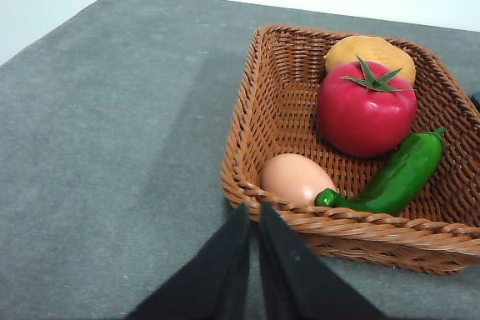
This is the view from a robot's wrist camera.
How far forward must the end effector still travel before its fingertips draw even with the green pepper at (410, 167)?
141 millimetres from the fingertips.
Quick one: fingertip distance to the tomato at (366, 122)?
It's 186 millimetres.
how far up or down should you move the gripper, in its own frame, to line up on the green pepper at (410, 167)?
In the gripper's own frame, the vertical correction needed to align with the green pepper at (410, 167) is 56 millimetres down.
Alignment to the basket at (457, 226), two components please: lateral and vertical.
Translate 106 millimetres to the right and 50 millimetres down.
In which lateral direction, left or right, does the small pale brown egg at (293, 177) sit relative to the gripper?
I'm going with right.
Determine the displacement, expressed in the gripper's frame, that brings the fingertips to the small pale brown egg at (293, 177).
In the gripper frame, the offset from the fingertips to the small pale brown egg at (293, 177) is 24 millimetres to the right, 47 millimetres down and 111 millimetres forward.
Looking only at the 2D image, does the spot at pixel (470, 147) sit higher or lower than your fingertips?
In the 2D image, the spot at pixel (470, 147) appears higher than the fingertips.
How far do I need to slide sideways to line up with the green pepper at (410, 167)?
For the green pepper at (410, 167): 112 millimetres to the right.
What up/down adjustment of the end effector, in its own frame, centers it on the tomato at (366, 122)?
In the gripper's own frame, the vertical correction needed to align with the tomato at (366, 122) is 29 millimetres down.
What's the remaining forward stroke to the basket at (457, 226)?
Approx. 64 millimetres.
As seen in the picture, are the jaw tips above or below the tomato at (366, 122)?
In the picture, the jaw tips are below the tomato at (366, 122).
